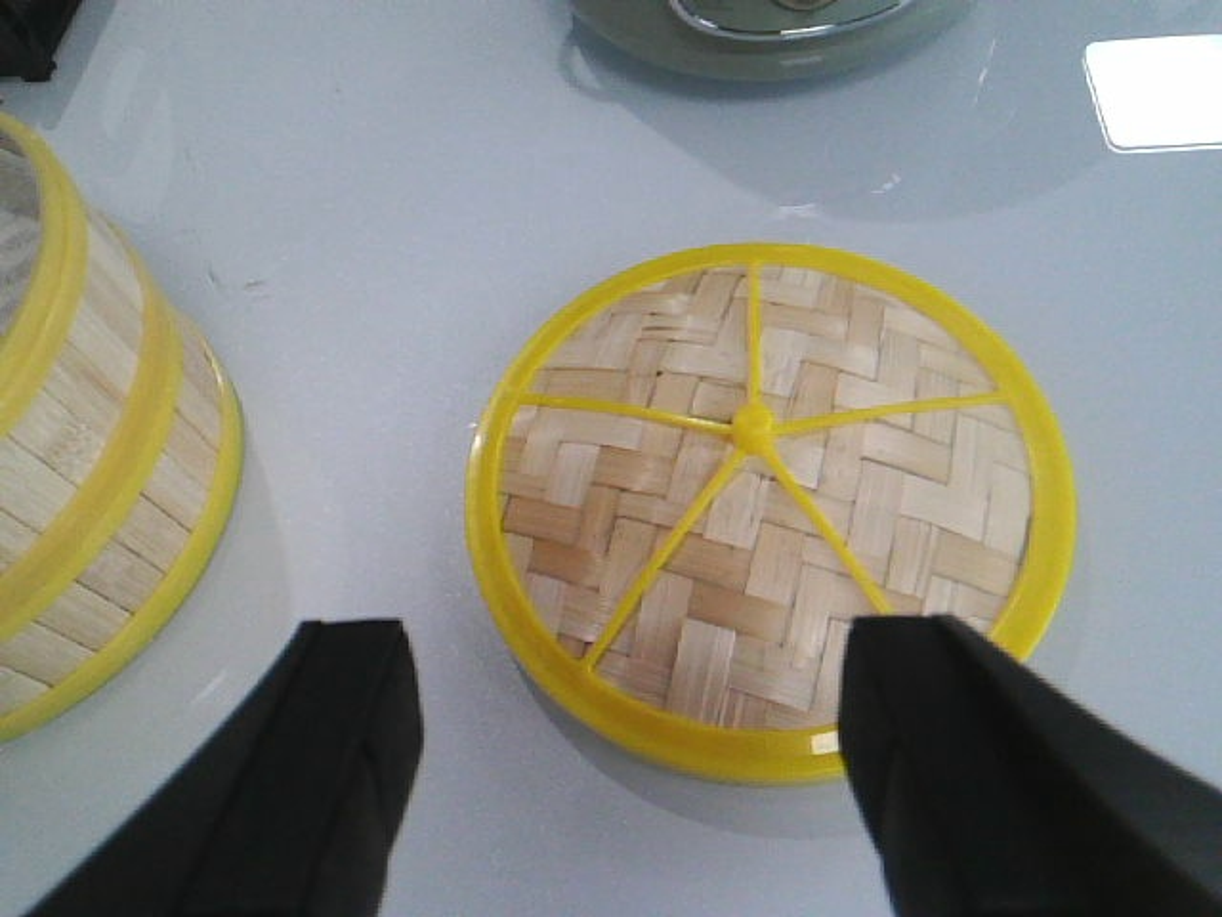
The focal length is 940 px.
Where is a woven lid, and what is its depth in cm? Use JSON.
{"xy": [757, 447], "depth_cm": 33.2}
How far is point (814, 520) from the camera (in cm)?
32.1
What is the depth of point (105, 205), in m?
0.497
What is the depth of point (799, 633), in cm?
30.9
